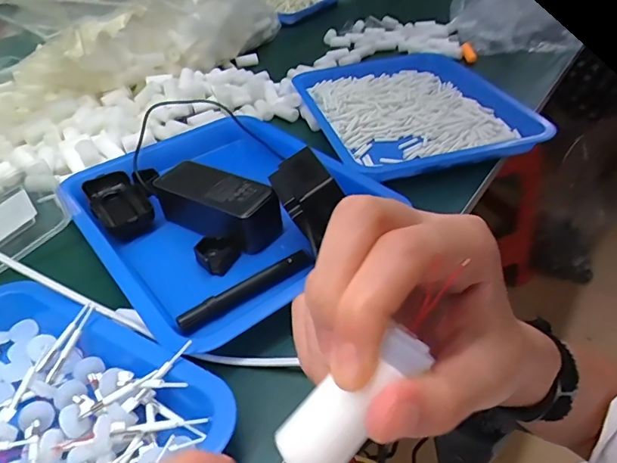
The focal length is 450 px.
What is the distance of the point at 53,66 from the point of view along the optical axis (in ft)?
2.276

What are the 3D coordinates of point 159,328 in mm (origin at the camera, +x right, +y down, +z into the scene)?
(-113, 73, 343)

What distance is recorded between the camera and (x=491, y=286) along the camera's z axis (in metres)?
0.156

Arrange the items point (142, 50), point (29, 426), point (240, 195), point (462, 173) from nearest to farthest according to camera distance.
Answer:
point (29, 426) → point (240, 195) → point (462, 173) → point (142, 50)

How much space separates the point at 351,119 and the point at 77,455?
1.598 ft

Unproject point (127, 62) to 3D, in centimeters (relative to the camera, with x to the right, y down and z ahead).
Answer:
(-27.4, -25.5, 68.7)

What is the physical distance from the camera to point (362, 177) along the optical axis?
18.79 inches

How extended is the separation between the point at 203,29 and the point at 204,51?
0.110ft

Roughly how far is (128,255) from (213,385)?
0.212m

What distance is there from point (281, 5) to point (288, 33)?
0.120 m

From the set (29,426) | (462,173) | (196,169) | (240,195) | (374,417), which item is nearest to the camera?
(374,417)

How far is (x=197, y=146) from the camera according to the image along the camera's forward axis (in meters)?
0.637

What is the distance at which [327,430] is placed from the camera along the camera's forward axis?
0.407 feet

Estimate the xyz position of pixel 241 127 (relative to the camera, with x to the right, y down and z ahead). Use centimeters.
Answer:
(-8.9, -13.8, 60.3)

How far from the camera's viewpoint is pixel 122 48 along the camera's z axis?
0.690 metres

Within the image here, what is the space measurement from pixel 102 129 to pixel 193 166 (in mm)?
230

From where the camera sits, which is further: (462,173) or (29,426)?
(462,173)

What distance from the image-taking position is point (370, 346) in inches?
4.64

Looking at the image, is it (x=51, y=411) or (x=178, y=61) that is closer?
(x=51, y=411)

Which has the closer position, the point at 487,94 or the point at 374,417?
the point at 374,417

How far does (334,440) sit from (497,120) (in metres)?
0.555

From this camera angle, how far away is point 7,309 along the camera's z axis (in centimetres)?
38.5

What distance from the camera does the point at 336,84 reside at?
706 mm
